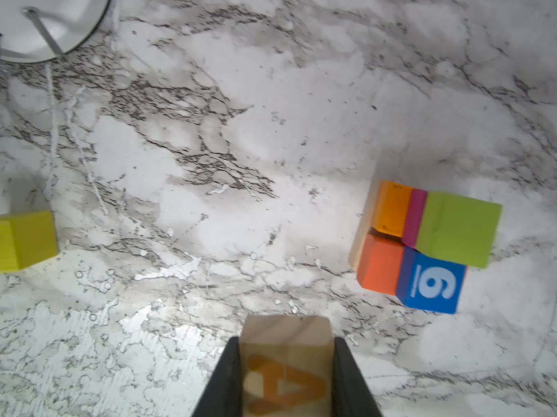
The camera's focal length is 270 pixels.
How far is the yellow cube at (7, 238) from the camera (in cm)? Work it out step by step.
True size ≈ 3.1 cm
Edge pixels: (4, 215), (13, 271)
Size in the image = sqrt((13 - 4)^2 + (271 - 215)^2) = 57 px
Depth = focal length * true size / size in the image = 270 * 3.1 / 57 = 14.7 cm
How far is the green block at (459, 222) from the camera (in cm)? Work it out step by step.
True size ≈ 3.0 cm
Edge pixels: (451, 261), (465, 196)
Size in the image = sqrt((465 - 451)^2 + (261 - 196)^2) = 66 px
Depth = focal length * true size / size in the image = 270 * 3.0 / 66 = 12.3 cm
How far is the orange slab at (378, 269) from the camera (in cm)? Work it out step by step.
True size ≈ 3.1 cm
Edge pixels: (374, 291), (386, 237)
Size in the image = sqrt((386 - 374)^2 + (291 - 237)^2) = 55 px
Depth = focal length * true size / size in the image = 270 * 3.1 / 55 = 15.2 cm
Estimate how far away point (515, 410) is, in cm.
20.7
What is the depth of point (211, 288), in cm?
19.2
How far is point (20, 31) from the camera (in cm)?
14.9
